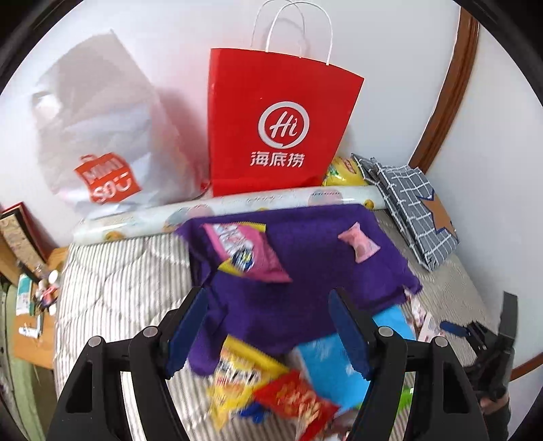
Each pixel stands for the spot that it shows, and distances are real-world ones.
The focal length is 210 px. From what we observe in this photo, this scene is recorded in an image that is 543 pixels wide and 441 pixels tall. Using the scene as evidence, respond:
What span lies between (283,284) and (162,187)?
9.13 inches

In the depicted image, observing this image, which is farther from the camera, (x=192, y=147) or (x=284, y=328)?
(x=192, y=147)

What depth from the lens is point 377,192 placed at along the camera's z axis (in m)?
0.44

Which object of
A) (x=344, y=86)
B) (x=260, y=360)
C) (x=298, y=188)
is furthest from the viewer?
(x=298, y=188)

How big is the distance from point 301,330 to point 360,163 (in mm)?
448

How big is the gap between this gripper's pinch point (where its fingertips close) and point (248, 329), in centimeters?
13.2

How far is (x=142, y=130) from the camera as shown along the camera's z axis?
20.4 cm

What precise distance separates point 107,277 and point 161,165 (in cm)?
18.9

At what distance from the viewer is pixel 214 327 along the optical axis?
214 mm

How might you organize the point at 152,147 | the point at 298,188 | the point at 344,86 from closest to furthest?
the point at 152,147 < the point at 344,86 < the point at 298,188

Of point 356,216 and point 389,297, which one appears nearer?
point 389,297

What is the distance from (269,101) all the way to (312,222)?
215 millimetres

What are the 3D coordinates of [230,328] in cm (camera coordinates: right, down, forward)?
(-4.4, 11.1, 23.2)

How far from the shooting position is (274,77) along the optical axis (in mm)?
229

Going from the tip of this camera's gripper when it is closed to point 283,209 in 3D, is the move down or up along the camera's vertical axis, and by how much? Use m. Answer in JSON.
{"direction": "up", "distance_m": 0.078}

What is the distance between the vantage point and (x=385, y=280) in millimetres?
309

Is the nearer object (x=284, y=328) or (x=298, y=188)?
(x=284, y=328)

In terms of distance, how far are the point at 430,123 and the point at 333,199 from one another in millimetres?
527

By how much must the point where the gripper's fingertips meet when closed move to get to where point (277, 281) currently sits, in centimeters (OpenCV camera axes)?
(1.3, 2.3, 13.3)

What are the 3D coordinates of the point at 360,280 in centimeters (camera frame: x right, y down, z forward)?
(15.0, 7.2, 30.7)

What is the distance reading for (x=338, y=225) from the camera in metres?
0.37

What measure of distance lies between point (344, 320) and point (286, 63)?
0.30 m

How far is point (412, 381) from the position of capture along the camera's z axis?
0.648 ft

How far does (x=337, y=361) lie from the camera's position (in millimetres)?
172

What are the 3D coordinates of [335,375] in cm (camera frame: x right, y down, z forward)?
(6.6, 13.5, 16.2)

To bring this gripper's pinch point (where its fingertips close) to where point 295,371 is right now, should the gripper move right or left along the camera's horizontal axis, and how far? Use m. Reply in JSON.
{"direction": "right", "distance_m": 0.028}

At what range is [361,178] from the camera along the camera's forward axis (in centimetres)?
47.6
